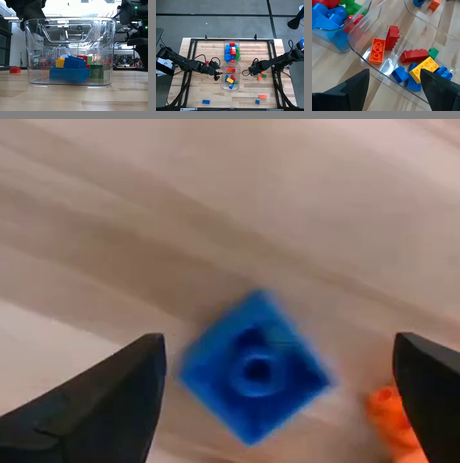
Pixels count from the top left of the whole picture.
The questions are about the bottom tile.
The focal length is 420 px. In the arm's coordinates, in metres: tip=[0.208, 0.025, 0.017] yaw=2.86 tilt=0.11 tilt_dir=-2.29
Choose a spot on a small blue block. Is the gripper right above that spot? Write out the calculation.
Small blue block: at (254, 366)
Spot straight below the gripper: (272, 314)
Gap right in the picture: about -0.006 m
Gap up in the picture: about -0.018 m
Picture right, in the arm's axes = (cos(yaw), sin(yaw)) = (cos(2.86), sin(2.86)) = (-0.961, 0.278)
Picture up, in the arm's axes = (-sin(yaw), cos(yaw)) = (-0.278, -0.961)
Move = gap right * picture right + gap up * picture up = -0.006 * (-0.961, 0.278) + (-0.018) * (-0.278, -0.961) = (0.011, 0.016) m
Target = tip + move = (0.208, 0.025) + (0.011, 0.016) = (0.219, 0.041) m
Length of the move = sqrt(0.011^2 + 0.016^2) = 0.019 m
Lined up (within 0.02 m)? 0.019 < 0.02, so yes
